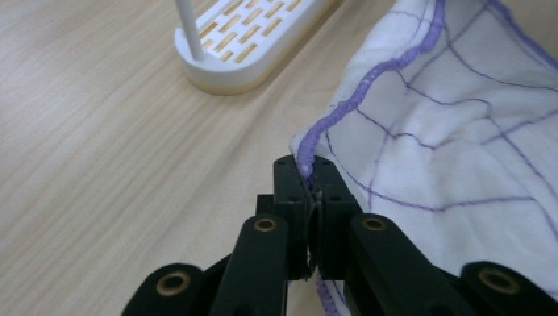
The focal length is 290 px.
range delta point (252, 13) minus point (388, 195)	48 mm
point (328, 166) distance from lens	107 mm
camera range to point (325, 86)	203 mm
farther-by point (144, 55) vs point (408, 210)	50 mm
3D distance between point (144, 55) and point (126, 296)	163 mm
